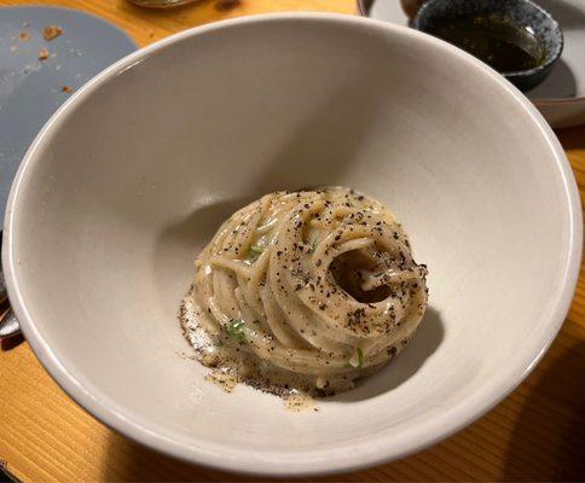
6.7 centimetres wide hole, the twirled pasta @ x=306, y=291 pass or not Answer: no
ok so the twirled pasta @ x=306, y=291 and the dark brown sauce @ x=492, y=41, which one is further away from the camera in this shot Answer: the dark brown sauce
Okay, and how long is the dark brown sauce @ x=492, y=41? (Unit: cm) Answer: 6 centimetres
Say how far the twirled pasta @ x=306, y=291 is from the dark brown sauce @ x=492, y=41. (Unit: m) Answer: 0.20 metres
